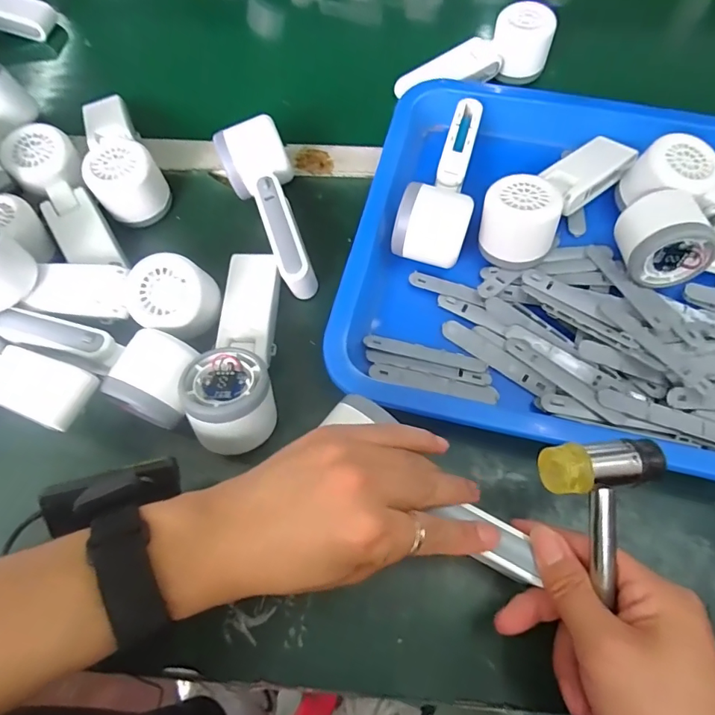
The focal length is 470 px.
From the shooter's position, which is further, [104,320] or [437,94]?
[437,94]

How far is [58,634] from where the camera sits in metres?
0.199

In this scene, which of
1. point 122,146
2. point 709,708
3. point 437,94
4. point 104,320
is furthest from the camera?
point 437,94

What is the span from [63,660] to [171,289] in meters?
0.230

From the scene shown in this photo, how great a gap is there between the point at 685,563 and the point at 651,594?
10.1 cm

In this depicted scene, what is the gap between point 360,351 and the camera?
35.9cm

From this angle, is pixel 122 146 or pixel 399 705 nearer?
pixel 122 146

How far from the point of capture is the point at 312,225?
16.78 inches

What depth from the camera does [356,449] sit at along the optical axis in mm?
243

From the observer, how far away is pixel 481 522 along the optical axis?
0.270 meters

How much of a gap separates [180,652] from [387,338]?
9.92 inches

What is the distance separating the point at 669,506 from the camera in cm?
32.2

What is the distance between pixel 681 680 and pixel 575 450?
0.106 meters

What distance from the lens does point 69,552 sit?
220mm

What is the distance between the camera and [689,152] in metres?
0.369

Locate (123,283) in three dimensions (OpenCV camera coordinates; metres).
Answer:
(-0.174, -0.055, 0.348)

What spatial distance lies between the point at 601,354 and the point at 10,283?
43.1 centimetres

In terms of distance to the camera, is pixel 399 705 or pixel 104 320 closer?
pixel 104 320

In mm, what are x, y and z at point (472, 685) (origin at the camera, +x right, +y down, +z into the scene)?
(68, 195, 279)

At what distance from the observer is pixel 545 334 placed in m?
0.354

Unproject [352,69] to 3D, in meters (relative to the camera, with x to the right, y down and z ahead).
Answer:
(-0.009, -0.540, 0.877)

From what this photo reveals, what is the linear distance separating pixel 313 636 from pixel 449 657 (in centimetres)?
8.4

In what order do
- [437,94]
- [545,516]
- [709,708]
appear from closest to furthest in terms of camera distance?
[709,708] → [545,516] → [437,94]
